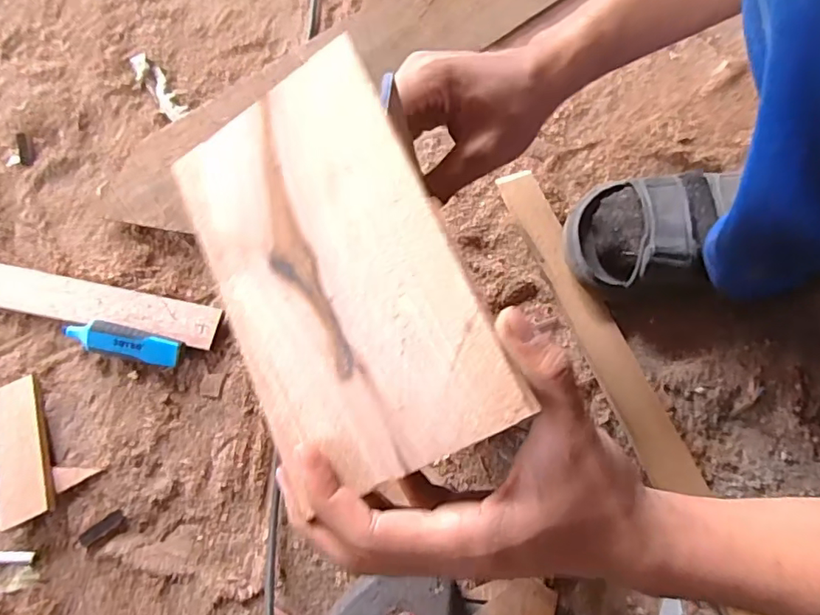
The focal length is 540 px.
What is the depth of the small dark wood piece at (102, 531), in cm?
41.1
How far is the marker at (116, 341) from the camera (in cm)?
45.2
